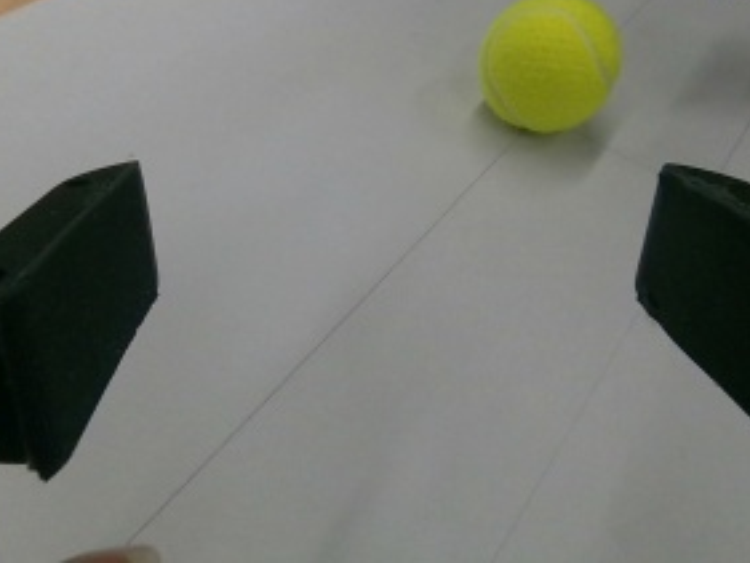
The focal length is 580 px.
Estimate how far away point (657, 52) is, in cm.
35.9
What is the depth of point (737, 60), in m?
0.358
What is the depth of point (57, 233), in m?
0.073
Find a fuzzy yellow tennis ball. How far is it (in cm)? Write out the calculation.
Location: (551, 46)
Edges: (481, 62), (620, 62)
Span in the image = 620 - 481 = 139 px
Real span ≈ 6.4 cm
Depth = focal length × real span / span in the image = 580 × 6.4 / 139 = 26.7 cm
